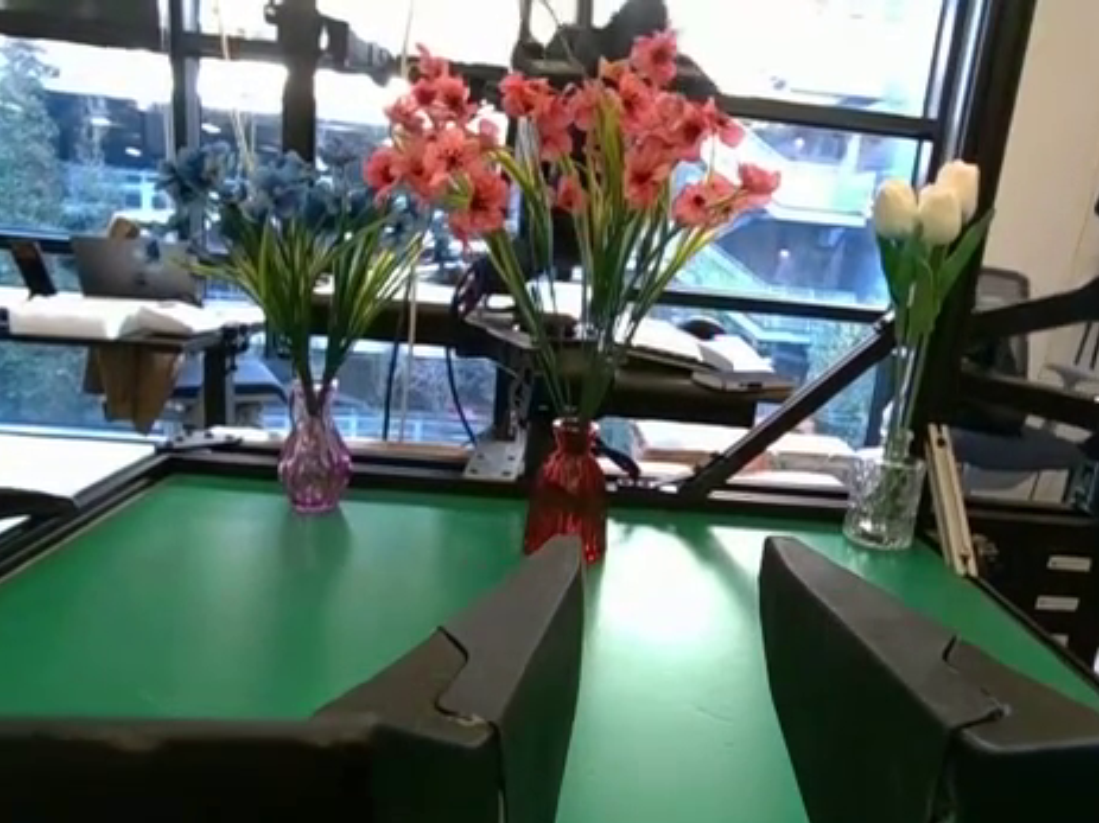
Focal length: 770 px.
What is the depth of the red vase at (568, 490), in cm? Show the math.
Physical size ≈ 6.0 cm
Endpoints: (531, 487), (607, 494)
Apparent size = √((607 - 531)² + (494 - 487)²) = 76 px
Distance from the camera = focal length · physical size / apparent size = 770 · 6.0 / 76 = 60.8 cm
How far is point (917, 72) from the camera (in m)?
3.429
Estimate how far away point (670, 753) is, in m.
0.401
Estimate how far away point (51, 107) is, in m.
3.077
